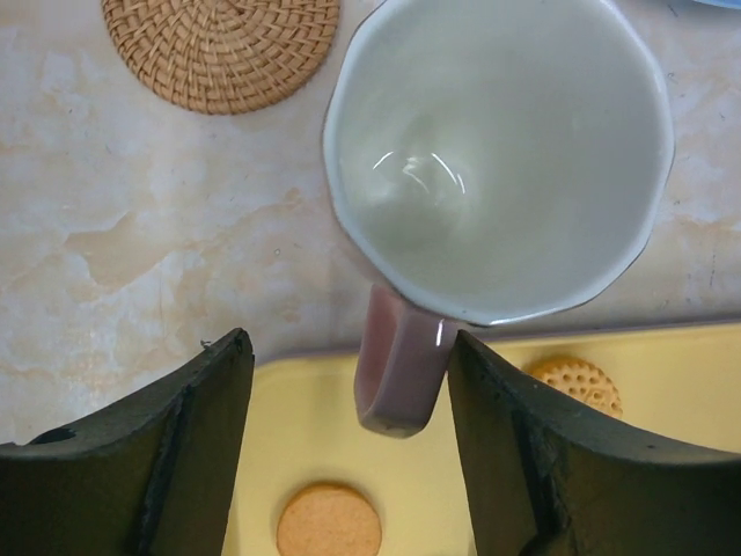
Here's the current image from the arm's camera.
Dragging the mouse pointer from the cup to the round tan cookie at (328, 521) in this image, which way would it move, left or right? Answer: left
If a zoomed-in crop is centered on the cup and I want it on the round tan cookie instead, which way do I slide the crop, left or right? Answer: left
Relative to the cork coaster at (222, 55), is the camera's pointing error a leftward one? Answer: no
